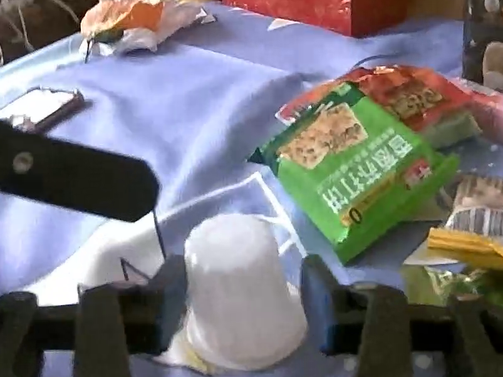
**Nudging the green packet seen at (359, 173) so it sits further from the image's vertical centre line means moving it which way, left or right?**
right

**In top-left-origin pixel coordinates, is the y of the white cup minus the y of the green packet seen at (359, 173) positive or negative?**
positive

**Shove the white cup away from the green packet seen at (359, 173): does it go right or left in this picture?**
left

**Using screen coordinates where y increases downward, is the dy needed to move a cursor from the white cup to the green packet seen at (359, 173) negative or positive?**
negative

